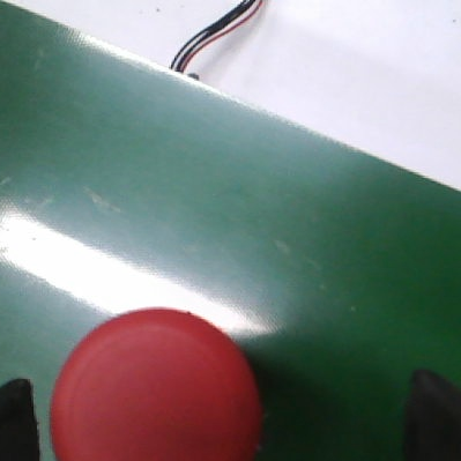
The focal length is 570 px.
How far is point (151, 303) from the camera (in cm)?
17.8
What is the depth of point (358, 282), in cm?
17.7
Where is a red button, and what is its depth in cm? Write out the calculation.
Position in the image: (156, 415)
Edge pixels: (58, 458), (253, 380)
Apparent span = √((253 - 58)² + (458 - 380)²) = 210 px
Real span ≈ 3.9 cm
Depth = focal length · real span / apparent span = 570 · 3.9 / 210 = 10.6 cm
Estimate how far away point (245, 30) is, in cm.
27.0
